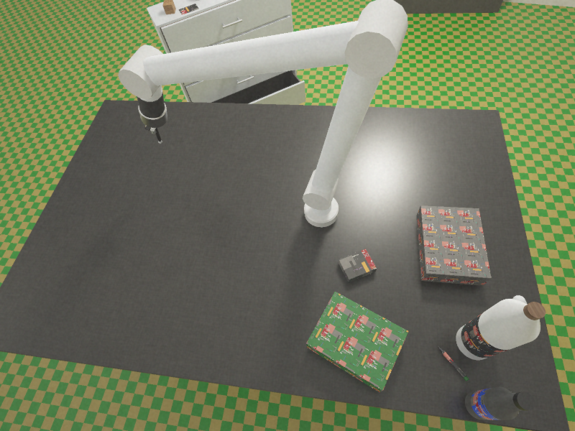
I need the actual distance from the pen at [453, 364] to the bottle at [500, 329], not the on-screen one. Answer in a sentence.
It comes to 233 mm.
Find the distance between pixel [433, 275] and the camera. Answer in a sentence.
I'd estimate 954 mm.
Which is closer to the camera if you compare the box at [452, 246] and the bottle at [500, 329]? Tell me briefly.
Looks like the bottle.
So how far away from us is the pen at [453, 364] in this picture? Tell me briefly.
About 876 mm from the camera.
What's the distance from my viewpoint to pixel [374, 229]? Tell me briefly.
Close to 1094 mm.
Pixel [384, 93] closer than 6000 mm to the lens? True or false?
True
